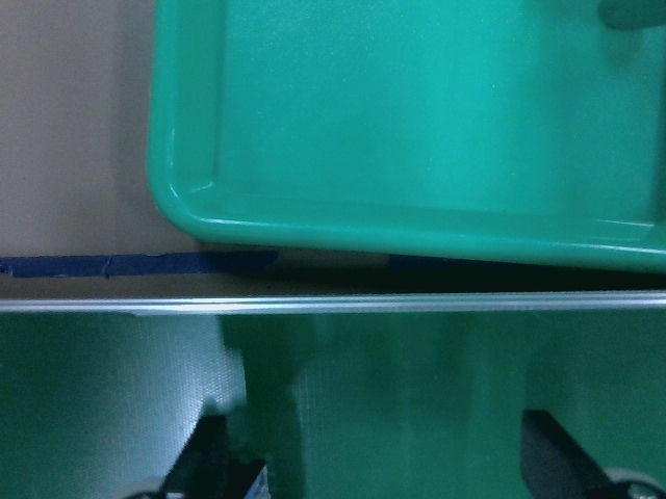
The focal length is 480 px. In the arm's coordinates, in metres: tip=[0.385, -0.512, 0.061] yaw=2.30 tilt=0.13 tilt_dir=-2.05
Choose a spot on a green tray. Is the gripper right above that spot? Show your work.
Green tray: at (475, 129)
Going straight down, the gripper lands at: (370, 423)
Gap right in the picture ≈ 0.050 m
Gap up in the picture ≈ 0.110 m
Picture right, in the arm's axes = (cos(yaw), sin(yaw)) = (cos(2.30), sin(2.30)) = (-0.666, 0.746)
Picture up, in the arm's axes = (-sin(yaw), cos(yaw)) = (-0.746, -0.666)
Move = gap right · picture right + gap up · picture up = 0.050 · (-0.666, 0.746) + 0.110 · (-0.746, -0.666) = (-0.115, -0.036) m
Goal = tip + move = (0.385, -0.512) + (-0.115, -0.036) = (0.270, -0.548) m
Length of the move = √((-0.115)² + (-0.036)²) = 0.121 m
Lined up (within 0.02 m)? 0.121 ≥ 0.02, so no
